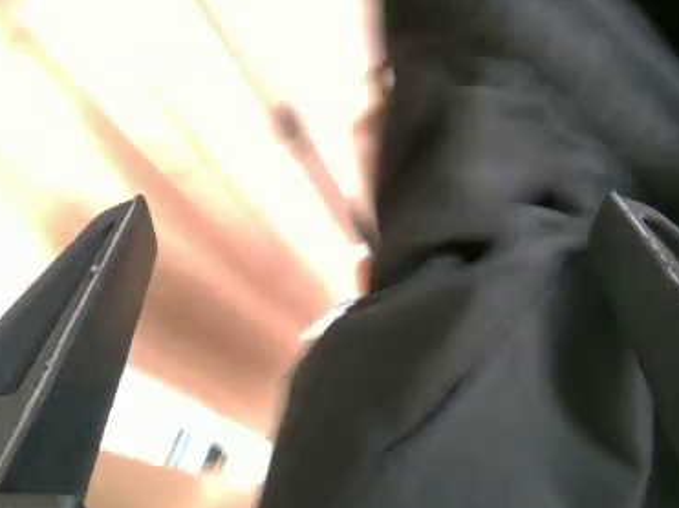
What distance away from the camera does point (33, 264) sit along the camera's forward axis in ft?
2.30

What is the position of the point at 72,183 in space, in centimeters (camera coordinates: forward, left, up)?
(71.1, 32.1, 8.5)

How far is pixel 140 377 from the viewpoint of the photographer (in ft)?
2.94

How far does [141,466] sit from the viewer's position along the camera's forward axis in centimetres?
93.8

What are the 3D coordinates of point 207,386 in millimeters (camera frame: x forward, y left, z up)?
(1064, 234, -235)

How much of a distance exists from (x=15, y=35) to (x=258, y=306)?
68.5cm

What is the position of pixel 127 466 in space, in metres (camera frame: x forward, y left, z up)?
(0.905, 0.321, -0.322)

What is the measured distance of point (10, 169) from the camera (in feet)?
2.05

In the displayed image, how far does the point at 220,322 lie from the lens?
1069 millimetres

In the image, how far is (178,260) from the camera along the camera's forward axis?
3.059 ft

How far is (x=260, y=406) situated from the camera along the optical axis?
126.1 centimetres

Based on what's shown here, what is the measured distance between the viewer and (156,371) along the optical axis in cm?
93.4

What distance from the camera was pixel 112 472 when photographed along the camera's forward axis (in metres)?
0.89
